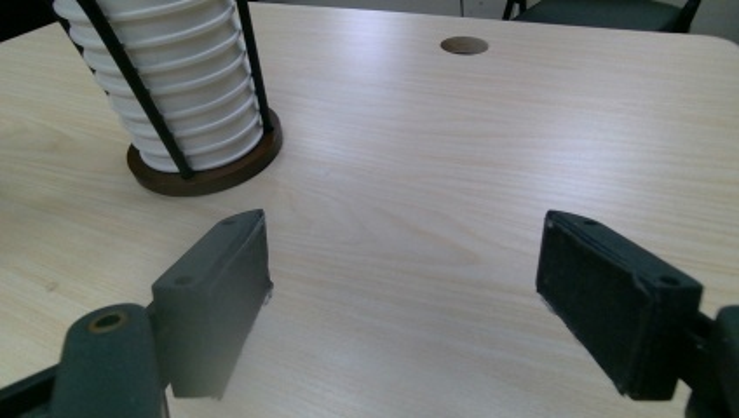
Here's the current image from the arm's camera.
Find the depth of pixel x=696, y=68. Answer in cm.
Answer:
33.3 centimetres
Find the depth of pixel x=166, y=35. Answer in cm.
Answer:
18.8 centimetres
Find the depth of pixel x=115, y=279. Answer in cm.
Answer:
19.9 centimetres
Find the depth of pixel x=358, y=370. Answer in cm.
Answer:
16.0 centimetres
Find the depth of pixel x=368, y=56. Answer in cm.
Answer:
38.1 centimetres
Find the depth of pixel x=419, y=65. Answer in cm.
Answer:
36.3 centimetres
